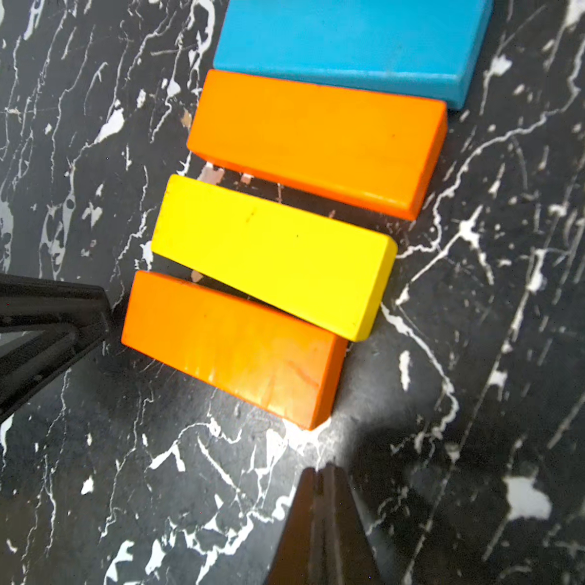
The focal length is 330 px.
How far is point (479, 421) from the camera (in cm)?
9.3
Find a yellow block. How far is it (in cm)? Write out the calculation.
Pixel: (308, 263)
Edges: (256, 297), (286, 206)
Apparent size = √((286 − 256)² + (297 − 206)²) = 96 px
Real size ≈ 2.8 cm
Depth = focal length × real size / apparent size = 330 × 2.8 / 96 = 9.6 cm
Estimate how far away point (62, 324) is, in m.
0.13
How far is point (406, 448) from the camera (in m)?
0.10
